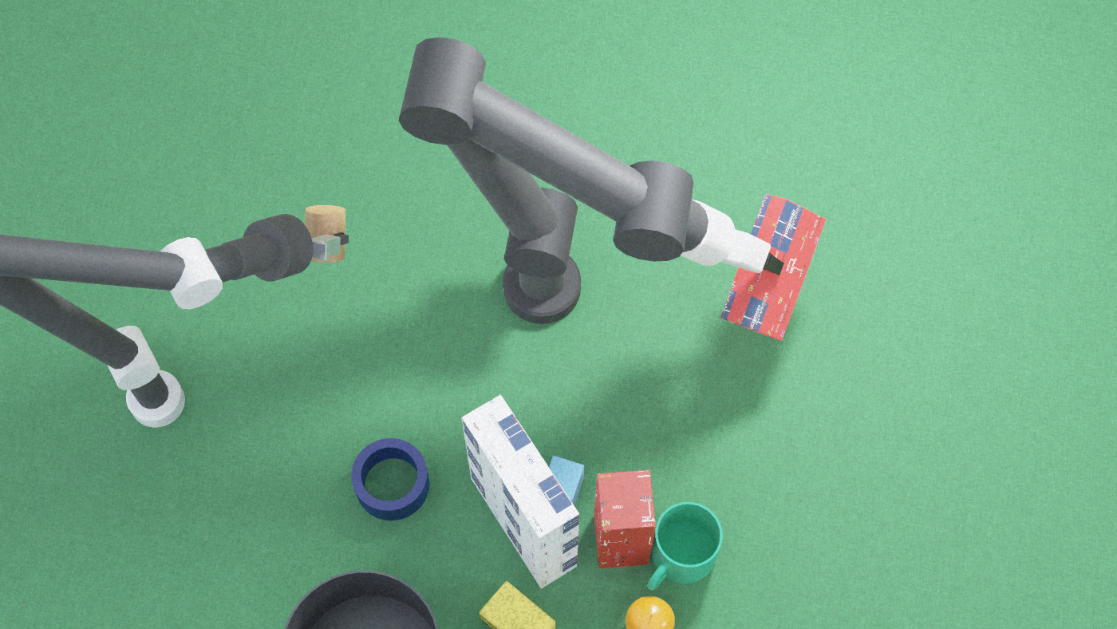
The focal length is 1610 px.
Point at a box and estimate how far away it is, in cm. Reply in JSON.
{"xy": [624, 518], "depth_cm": 200.7}
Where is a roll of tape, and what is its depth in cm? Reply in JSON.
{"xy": [379, 455], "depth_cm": 220.8}
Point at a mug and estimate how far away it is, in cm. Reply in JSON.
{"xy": [685, 543], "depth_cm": 218.1}
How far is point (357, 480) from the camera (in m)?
2.170
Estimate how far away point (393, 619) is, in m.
2.140
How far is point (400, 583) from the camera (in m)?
2.054
